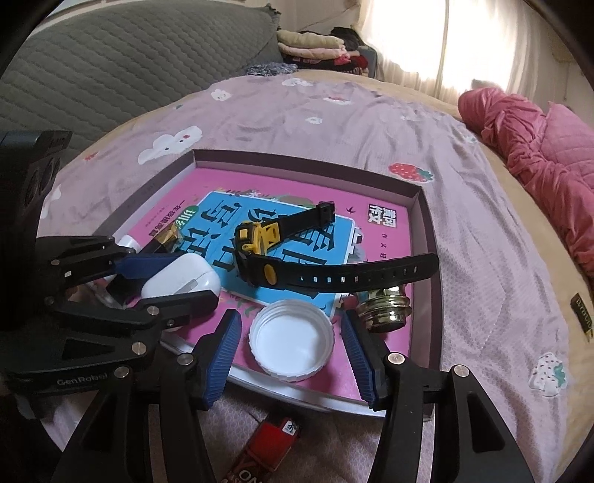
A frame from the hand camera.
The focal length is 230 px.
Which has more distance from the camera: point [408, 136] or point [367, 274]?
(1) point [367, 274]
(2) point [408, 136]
2
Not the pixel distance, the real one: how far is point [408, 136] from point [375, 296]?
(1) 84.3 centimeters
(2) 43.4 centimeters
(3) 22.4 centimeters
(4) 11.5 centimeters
2
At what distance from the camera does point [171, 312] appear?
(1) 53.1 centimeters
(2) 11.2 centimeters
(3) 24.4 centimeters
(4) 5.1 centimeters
2
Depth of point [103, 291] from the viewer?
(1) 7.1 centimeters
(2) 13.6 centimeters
2
